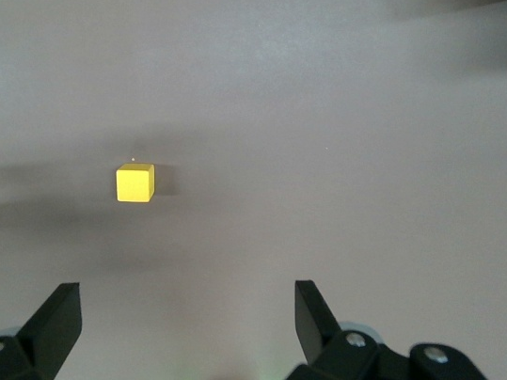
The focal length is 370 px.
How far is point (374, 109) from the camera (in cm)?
56.3
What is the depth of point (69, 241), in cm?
62.0
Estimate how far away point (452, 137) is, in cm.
56.8
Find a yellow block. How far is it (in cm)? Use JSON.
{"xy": [135, 178], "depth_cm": 54.0}
